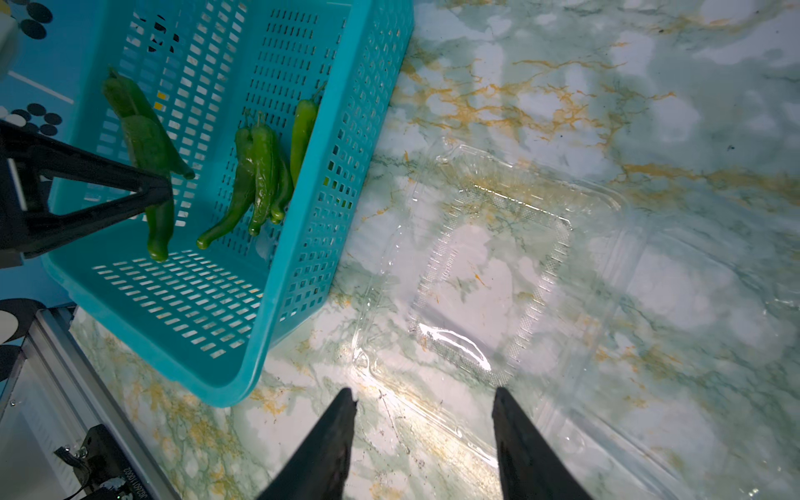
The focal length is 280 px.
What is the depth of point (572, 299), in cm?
21.1
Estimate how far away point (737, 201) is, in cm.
18.7
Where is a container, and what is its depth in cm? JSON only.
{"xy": [509, 257], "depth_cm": 22.6}
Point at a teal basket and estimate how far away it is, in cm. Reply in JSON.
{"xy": [218, 58], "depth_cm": 31.3}
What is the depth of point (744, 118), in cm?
18.9
